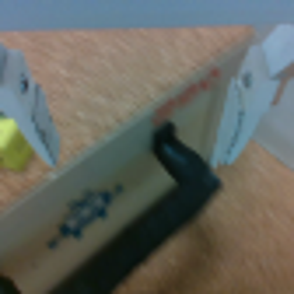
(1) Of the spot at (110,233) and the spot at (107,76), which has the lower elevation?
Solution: the spot at (110,233)
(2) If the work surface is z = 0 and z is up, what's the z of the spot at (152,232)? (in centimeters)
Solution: approx. 14.6cm
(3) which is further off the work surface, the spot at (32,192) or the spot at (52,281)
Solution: the spot at (32,192)
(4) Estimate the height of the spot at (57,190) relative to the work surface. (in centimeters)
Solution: approx. 19.5cm
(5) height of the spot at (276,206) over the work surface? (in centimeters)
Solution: approx. 0.0cm
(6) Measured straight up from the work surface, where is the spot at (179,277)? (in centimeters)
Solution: approx. 0.0cm
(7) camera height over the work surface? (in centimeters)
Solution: approx. 45.1cm
